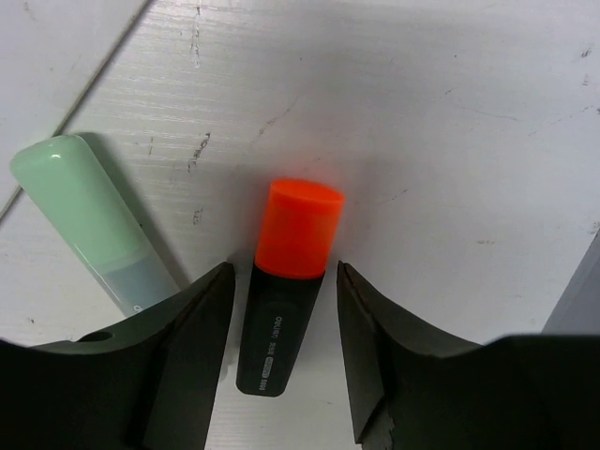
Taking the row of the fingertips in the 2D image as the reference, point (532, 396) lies below it.
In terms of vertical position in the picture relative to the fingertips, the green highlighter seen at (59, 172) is further up.
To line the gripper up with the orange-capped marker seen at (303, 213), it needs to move 0.7 cm to the right.
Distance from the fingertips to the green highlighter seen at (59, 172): 8.4 cm.
